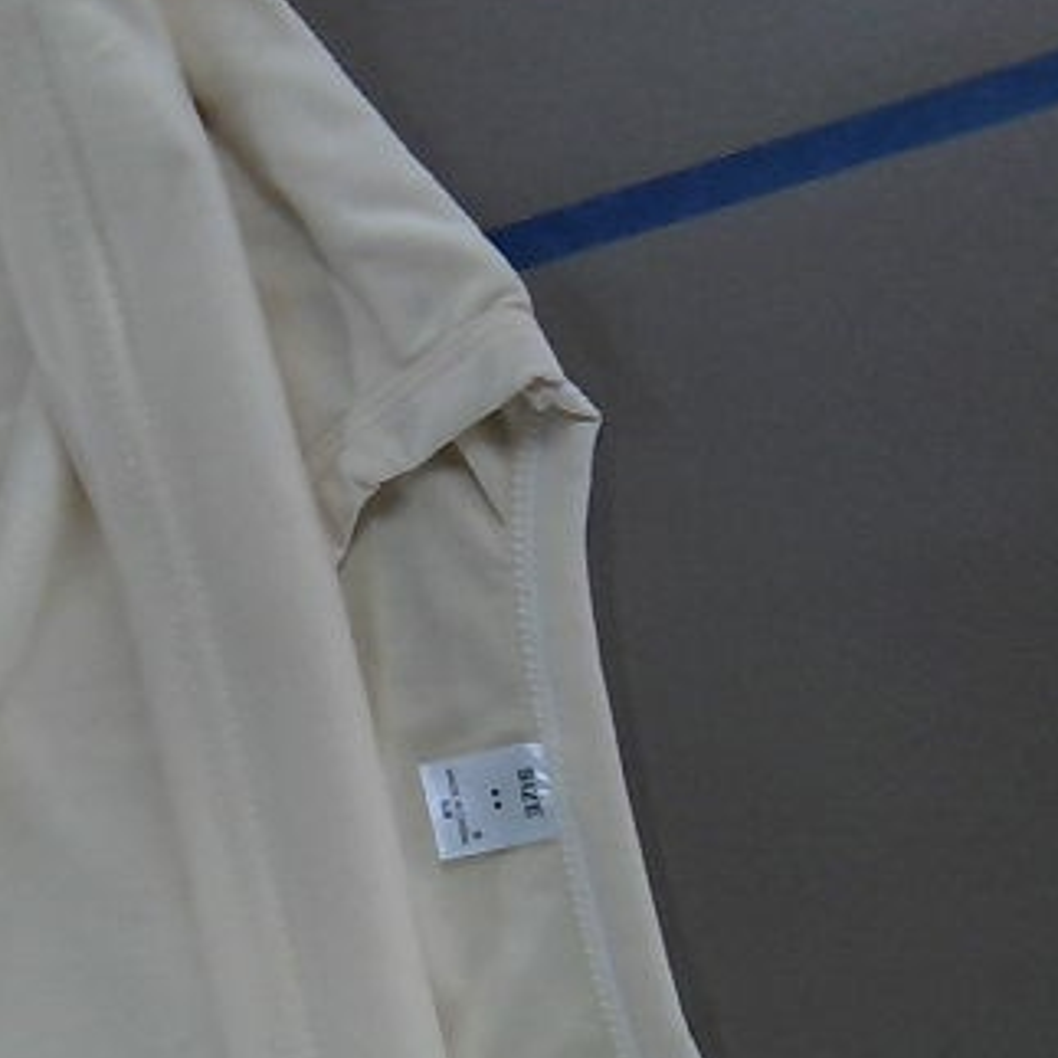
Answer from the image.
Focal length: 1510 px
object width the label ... 2.6 cm
